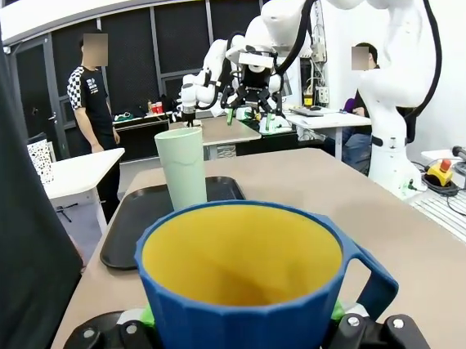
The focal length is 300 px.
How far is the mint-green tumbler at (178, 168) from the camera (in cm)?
52.7
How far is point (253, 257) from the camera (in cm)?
13.7
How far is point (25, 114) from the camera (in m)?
3.80
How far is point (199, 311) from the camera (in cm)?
7.3
